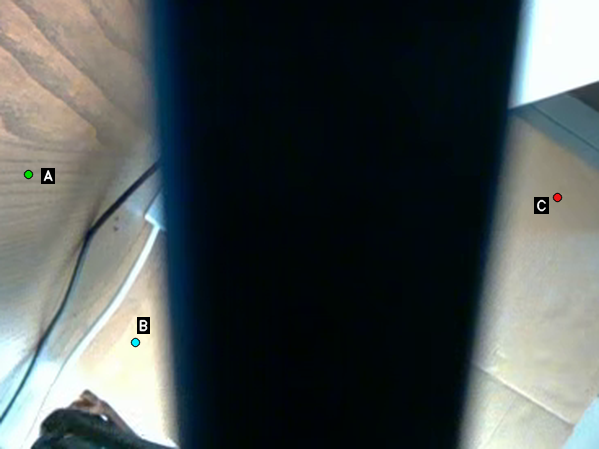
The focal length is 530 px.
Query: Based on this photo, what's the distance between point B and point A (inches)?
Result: 31.0
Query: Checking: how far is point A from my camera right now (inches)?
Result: 9.1
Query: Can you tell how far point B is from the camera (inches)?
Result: 37.9
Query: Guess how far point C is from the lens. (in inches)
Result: 37.8
